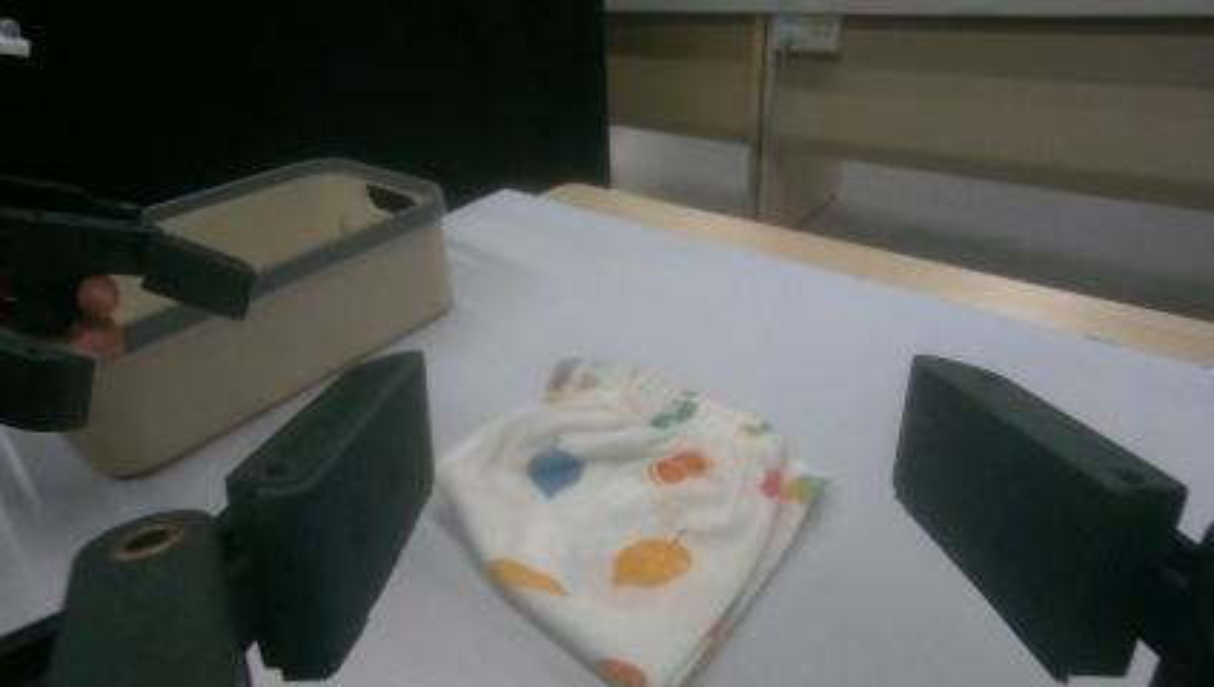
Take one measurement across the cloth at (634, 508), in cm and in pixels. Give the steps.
True size ≈ 14.4 cm
Endpoints: (514, 412), (749, 600)
Size in pixels = √((749 − 514)² + (600 − 412)²) = 301 px
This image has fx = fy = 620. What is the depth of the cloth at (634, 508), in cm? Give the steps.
Depth = focal length × true size / size in pixels = 620 × 14.4 / 301 = 29.7 cm
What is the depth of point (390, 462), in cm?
8.1
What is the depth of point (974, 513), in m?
0.08
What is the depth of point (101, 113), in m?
0.81
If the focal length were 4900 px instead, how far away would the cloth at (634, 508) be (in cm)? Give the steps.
Depth = focal length × true size / size in pixels = 4900 × 14.4 / 301 = 234.4 cm
